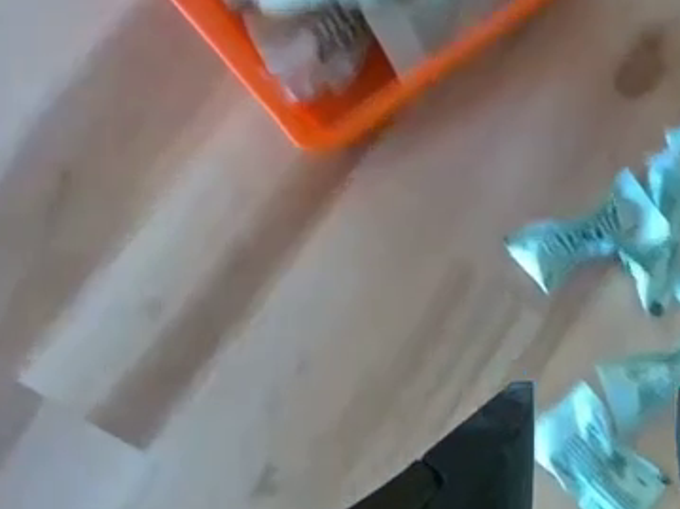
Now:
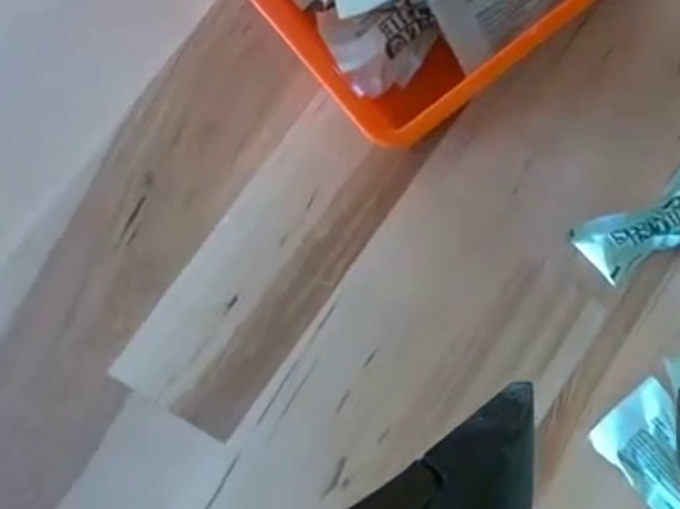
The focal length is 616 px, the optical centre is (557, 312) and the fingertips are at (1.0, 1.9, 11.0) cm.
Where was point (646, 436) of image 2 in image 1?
[579, 441]
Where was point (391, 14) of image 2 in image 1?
[323, 17]
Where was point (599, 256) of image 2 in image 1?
[532, 262]
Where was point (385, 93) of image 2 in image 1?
[317, 98]
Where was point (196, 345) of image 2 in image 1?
[113, 351]
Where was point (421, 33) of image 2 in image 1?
[354, 38]
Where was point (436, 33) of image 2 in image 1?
[370, 38]
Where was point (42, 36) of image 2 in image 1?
out of view
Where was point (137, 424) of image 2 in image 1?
[50, 432]
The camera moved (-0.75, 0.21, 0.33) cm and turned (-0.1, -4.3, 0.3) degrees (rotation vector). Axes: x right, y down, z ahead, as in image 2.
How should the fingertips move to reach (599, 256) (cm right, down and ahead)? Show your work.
Same point in image 1: (532, 262)
Lens distortion: small
Without the rotation = (532, 262) rotated by (0.1, 4.3, -0.3) degrees = (578, 261)
Parallax in x = 578 - 599 = -21 px
Pixels from centre = 578 - 557 = 21 px
Depth = (focal length * move right - pixels from centre * move ahead) / parallax = (616 * (-0.75) - 21 * 0.33) / (-21) = (-462 - 6.93) / (-21) = -468.93 / (-21) = 22.3 cm
Right of the camera = (x - centre x) * depth / focal length = (599 - 557) * 22.3 / 616 = 1.5 cm
Down from the camera = (y - centre y) * depth / focal length = (256 - 312) * 22.3 / 616 = -2.0 cm
Offset = (right, down, depth) - fingertips = (1.5, -2.0, 22.3) - (1.0, 1.9, 11.0) = (0.5, -3.9, 11.3) cm
If I closed now, would that point be between the fingertips? no
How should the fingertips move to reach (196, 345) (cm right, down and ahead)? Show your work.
Same point in image 1: (113, 351)
Lens distortion: small, but the parallax is too slight for a reliable depth
Estimated depth ≈ 20.5 cm
Right of the camera ≈ -12.2 cm
Down from the camera ≈ 1.1 cm
Offset = (right, down, depth) - fingertips = (-12.2, 1.1, 20.5) - (1.0, 1.9, 11.0) = (-13.2, -0.8, 9.5) cm
If I closed now, would that point be between the fingertips? no
